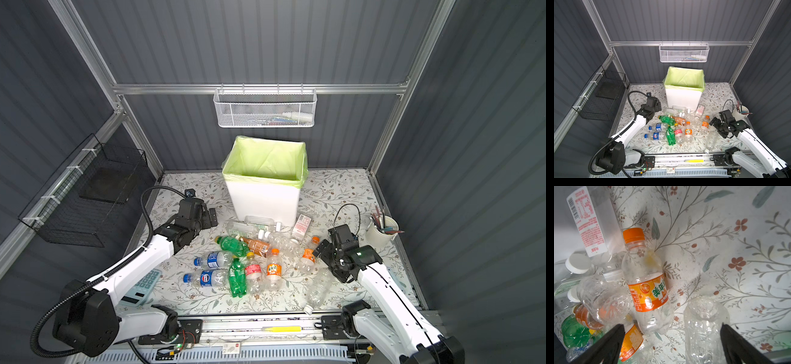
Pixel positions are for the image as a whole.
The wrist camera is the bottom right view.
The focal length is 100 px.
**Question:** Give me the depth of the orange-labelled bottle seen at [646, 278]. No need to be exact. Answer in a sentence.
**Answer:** The orange-labelled bottle seen at [646, 278] is at a depth of 131 mm.

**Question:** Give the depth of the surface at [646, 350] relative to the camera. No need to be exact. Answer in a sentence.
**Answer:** Seen from the camera, the surface at [646, 350] lies at a depth of 254 mm.

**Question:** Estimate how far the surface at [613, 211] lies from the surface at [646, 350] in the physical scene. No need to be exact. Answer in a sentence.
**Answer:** The vector from the surface at [646, 350] to the surface at [613, 211] has a length of 305 mm.

